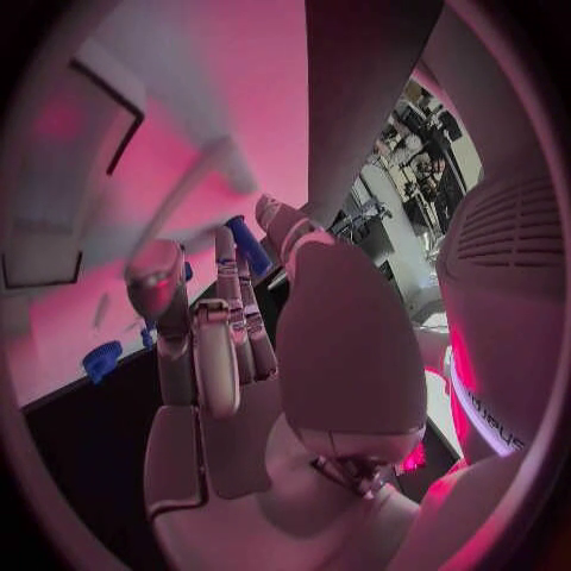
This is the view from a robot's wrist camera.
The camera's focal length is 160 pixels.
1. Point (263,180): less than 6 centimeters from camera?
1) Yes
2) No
2)
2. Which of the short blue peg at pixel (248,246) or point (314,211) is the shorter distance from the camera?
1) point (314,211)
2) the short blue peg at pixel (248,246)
2)
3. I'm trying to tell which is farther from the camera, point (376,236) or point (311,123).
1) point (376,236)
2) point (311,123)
1)
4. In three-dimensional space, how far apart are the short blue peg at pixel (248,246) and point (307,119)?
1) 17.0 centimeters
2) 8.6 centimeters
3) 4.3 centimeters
2)
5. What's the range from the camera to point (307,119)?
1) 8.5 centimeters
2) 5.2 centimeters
1)
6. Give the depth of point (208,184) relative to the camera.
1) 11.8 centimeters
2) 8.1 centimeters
2)
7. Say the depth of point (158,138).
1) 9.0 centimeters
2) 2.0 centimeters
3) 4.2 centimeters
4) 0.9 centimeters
3)
